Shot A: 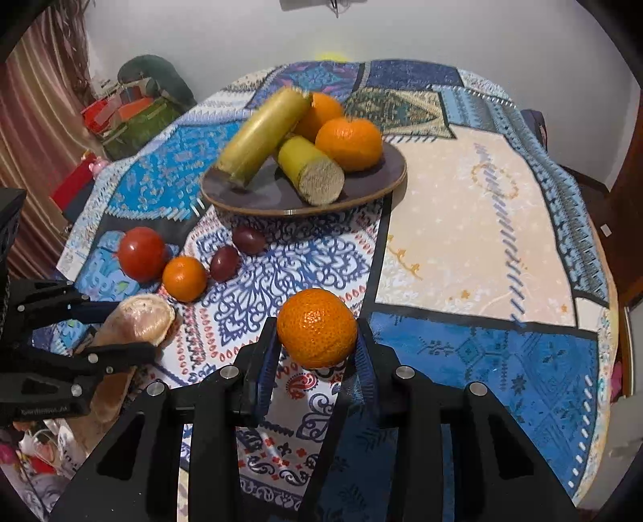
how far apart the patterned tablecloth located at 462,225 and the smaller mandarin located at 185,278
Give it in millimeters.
208
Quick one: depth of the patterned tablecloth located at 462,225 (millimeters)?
165
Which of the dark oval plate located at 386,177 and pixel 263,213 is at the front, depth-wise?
pixel 263,213
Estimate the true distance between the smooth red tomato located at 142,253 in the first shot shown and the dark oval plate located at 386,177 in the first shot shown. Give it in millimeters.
214
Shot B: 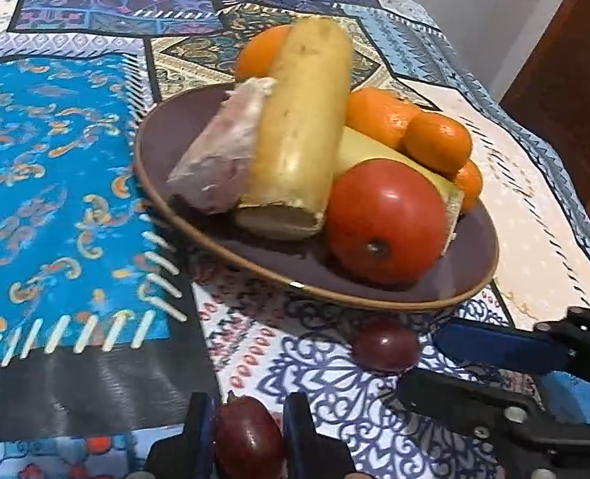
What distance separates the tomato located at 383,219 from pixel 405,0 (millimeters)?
524
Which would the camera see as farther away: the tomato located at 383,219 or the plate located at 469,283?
plate
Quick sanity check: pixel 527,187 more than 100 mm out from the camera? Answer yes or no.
yes
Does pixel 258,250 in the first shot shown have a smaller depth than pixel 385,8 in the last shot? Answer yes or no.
yes
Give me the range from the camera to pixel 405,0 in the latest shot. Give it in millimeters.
508
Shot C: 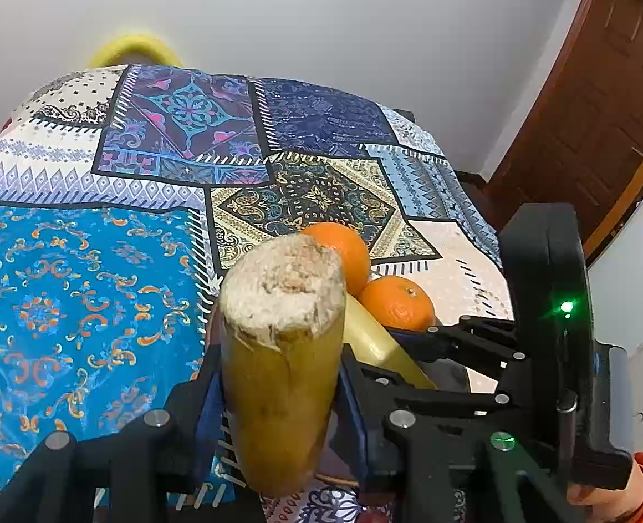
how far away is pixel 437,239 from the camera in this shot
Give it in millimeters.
399
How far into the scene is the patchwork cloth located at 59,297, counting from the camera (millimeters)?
182
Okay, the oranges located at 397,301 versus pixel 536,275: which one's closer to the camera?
pixel 536,275
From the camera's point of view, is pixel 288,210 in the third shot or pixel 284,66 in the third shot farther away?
pixel 284,66 in the third shot
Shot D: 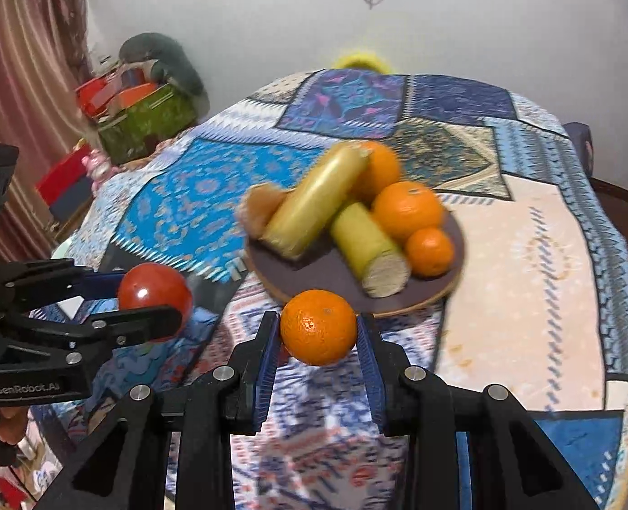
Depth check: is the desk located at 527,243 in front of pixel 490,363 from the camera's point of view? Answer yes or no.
no
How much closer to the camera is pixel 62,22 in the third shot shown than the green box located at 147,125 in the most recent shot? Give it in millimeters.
501
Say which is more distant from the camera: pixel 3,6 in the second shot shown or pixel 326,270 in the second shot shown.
pixel 3,6 in the second shot shown
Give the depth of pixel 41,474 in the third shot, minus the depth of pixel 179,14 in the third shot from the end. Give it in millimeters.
-307
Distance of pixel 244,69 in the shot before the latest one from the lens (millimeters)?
1091
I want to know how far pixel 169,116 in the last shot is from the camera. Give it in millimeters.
1255
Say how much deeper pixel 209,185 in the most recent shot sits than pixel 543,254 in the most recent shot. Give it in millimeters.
149
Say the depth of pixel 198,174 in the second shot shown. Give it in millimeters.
124
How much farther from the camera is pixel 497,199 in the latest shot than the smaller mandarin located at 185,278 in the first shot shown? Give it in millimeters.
103
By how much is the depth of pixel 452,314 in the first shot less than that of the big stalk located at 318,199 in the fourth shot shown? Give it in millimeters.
79
